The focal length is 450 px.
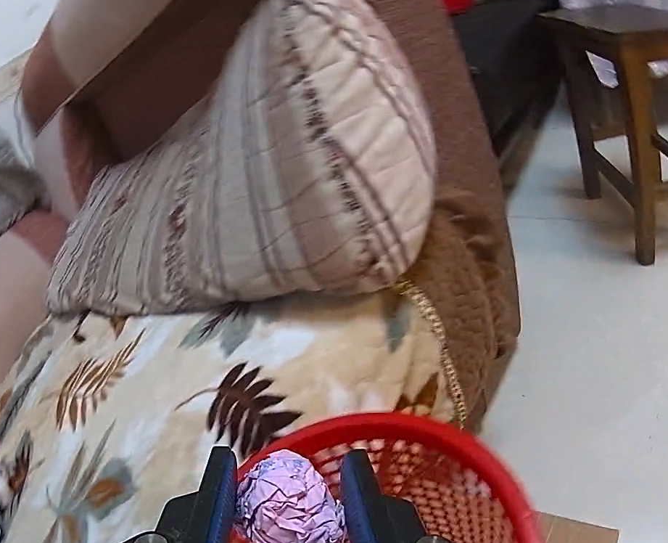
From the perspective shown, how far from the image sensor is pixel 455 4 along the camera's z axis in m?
1.645

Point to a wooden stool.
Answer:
(648, 83)

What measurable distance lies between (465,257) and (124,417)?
36.8 centimetres

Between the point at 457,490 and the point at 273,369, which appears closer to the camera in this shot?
the point at 457,490

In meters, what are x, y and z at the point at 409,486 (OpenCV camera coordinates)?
(0.048, 0.127, 0.245)

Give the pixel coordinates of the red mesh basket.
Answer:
(466, 497)

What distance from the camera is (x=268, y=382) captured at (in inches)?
13.11

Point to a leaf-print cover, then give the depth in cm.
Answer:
[118, 395], 41.0 cm

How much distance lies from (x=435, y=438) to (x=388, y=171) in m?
0.200

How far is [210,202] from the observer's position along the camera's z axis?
43.6cm

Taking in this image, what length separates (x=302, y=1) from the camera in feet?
1.100

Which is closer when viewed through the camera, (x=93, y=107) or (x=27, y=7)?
(x=93, y=107)

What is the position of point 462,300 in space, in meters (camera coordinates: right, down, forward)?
(0.124, 0.025, 0.418)

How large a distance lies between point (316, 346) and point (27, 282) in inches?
28.62

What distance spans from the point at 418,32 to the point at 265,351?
1.238 feet

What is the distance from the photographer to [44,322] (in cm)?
75.1

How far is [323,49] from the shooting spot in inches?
12.98

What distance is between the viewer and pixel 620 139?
3.325 feet

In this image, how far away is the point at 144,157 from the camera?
76.0 centimetres

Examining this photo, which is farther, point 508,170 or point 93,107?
point 508,170

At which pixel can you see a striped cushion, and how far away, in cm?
(278, 170), 34.7 cm
